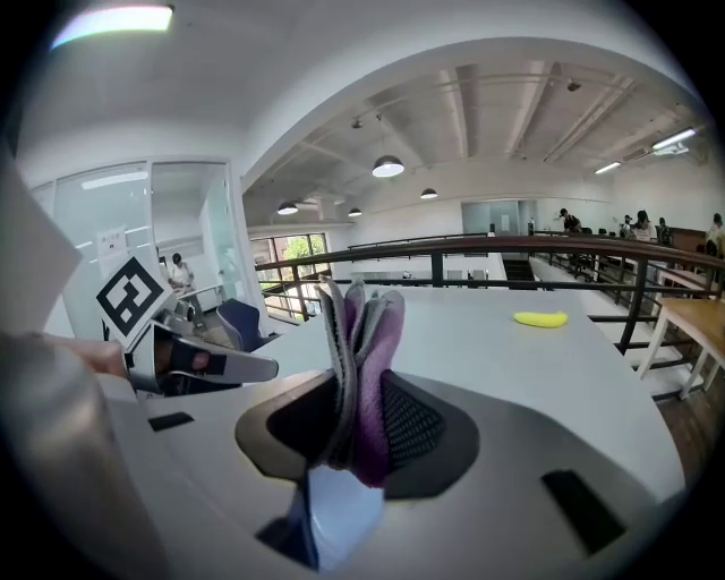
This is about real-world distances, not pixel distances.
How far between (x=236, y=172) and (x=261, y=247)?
4166 mm

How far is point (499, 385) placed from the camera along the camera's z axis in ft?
0.832

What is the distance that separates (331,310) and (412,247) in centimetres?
95.0

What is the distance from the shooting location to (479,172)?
4582 mm

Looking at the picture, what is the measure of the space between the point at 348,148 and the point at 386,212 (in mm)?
3277

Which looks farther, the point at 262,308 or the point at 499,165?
the point at 499,165

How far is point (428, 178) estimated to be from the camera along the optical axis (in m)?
5.422

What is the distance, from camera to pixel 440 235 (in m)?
6.086

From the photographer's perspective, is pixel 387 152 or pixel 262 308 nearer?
pixel 262 308

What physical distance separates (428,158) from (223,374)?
6591 millimetres

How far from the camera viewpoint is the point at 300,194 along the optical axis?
529.0 cm

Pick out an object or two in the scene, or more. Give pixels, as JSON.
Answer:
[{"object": "banana", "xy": [540, 321]}, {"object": "cloth", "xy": [363, 352]}]

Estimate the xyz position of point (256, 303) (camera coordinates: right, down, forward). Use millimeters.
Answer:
(-1406, 198, 2048)

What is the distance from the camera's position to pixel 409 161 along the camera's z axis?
15.415ft

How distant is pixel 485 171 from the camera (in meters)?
4.473

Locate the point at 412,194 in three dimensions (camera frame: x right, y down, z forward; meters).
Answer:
(1.902, -3.580, 5.915)

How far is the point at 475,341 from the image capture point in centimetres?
39.6

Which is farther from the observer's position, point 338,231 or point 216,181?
point 338,231
